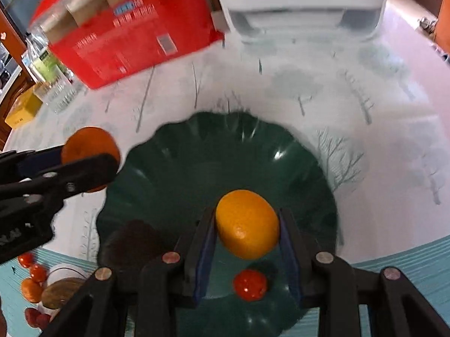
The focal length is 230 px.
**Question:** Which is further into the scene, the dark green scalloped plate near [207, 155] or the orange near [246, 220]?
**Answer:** dark green scalloped plate

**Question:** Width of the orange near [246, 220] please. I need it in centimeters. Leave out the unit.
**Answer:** 3.0

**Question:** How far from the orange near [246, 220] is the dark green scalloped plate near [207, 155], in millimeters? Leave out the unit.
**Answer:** 148

